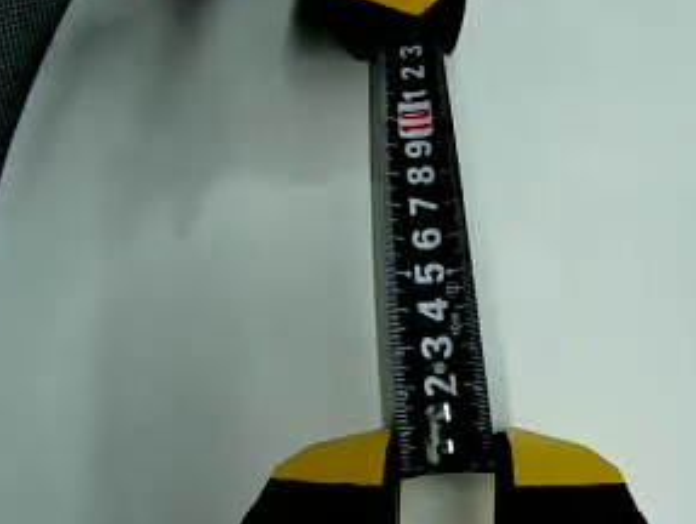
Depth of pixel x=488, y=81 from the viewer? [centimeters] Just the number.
16.9
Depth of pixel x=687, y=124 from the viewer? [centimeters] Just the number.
14.8
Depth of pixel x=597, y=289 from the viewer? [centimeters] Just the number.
13.9
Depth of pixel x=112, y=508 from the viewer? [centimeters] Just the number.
14.4
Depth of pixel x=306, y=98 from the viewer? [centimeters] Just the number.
18.0
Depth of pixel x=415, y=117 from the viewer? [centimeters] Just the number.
14.8
